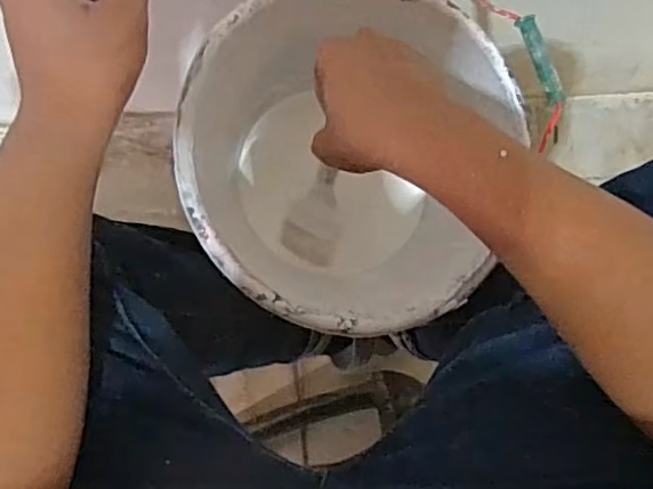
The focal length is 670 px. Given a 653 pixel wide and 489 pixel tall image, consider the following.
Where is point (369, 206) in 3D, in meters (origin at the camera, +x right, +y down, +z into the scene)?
(0.050, -0.037, 0.721)

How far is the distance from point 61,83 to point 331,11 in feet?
1.026

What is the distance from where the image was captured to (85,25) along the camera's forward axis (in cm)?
41.4

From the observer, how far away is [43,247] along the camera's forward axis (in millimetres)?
382

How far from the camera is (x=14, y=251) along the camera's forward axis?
0.376 metres

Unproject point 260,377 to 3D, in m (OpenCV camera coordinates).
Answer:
(-0.089, 0.196, 0.969)

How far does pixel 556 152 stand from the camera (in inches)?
40.31

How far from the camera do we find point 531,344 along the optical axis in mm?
405

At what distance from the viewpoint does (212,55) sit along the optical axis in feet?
1.728

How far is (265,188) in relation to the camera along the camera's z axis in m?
0.719

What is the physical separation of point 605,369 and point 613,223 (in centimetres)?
7.7

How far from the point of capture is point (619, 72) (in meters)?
0.926

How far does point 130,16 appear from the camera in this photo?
43.0 cm

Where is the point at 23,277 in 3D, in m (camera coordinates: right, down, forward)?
(-0.156, 0.020, 0.374)

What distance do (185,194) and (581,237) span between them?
29.9 cm
